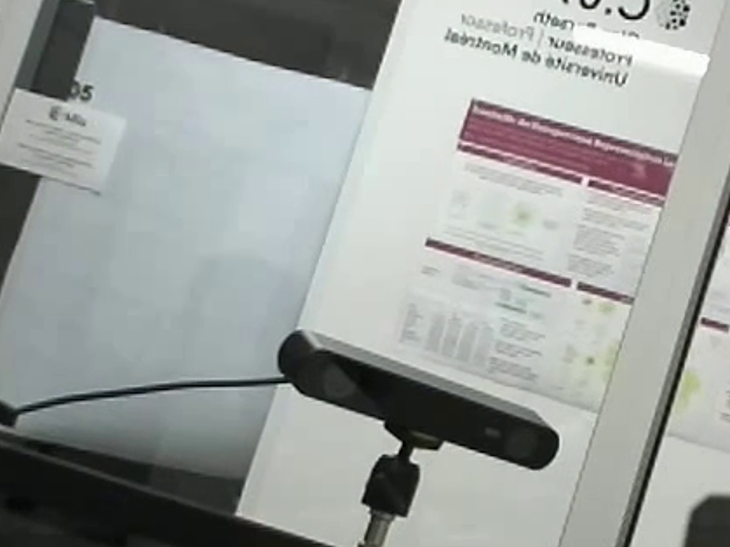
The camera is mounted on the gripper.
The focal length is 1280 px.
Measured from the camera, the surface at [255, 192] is 3.40 metres away.
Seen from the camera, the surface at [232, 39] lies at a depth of 3.51 metres.
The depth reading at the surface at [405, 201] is 3.20 metres.
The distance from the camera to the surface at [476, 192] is 3.13 metres.
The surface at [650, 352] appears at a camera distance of 1.59 metres.
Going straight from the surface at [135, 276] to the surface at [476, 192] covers 0.93 metres.
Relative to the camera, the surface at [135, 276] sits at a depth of 3.48 metres.
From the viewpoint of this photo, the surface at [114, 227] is 3.54 metres away.
